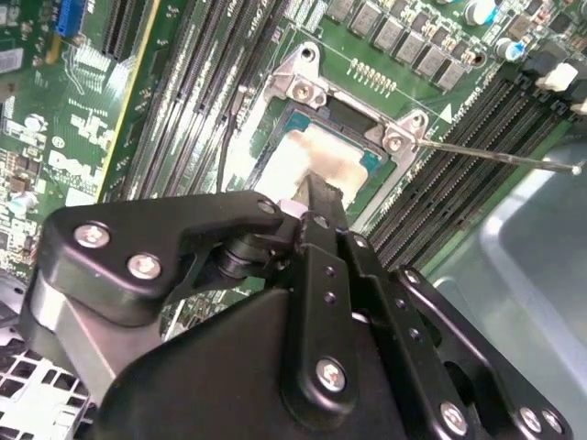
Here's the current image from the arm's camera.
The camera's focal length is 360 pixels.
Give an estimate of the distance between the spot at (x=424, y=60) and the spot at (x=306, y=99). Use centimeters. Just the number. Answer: 4.8
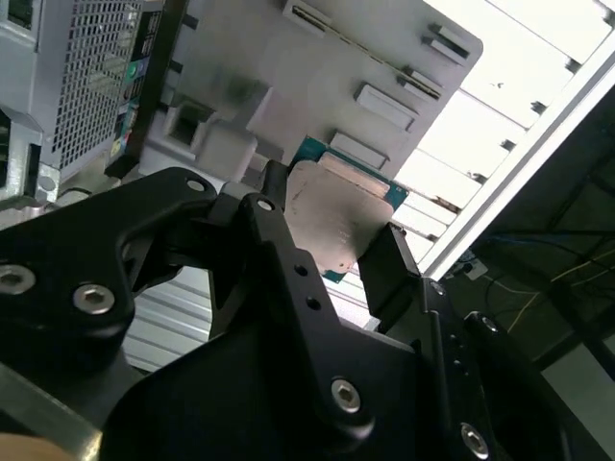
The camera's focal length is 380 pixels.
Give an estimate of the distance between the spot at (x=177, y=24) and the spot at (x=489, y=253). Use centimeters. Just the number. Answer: 132.9
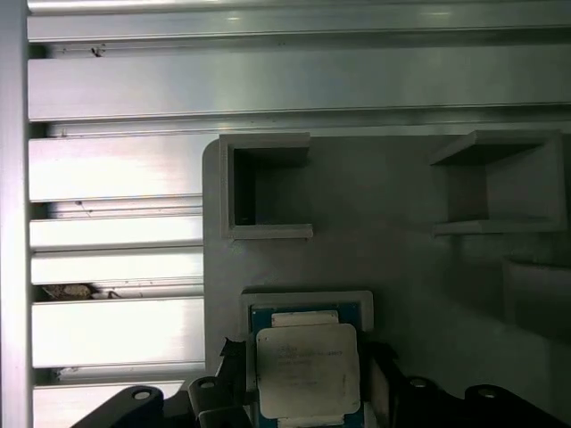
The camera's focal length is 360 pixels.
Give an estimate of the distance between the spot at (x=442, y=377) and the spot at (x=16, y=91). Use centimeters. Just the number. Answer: 24.8
